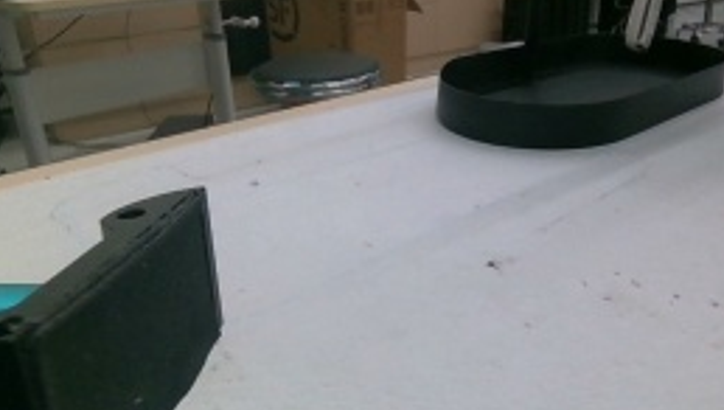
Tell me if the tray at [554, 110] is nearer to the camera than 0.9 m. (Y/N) Y
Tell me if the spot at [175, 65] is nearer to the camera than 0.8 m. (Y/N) N
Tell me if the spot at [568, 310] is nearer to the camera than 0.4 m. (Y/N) Y
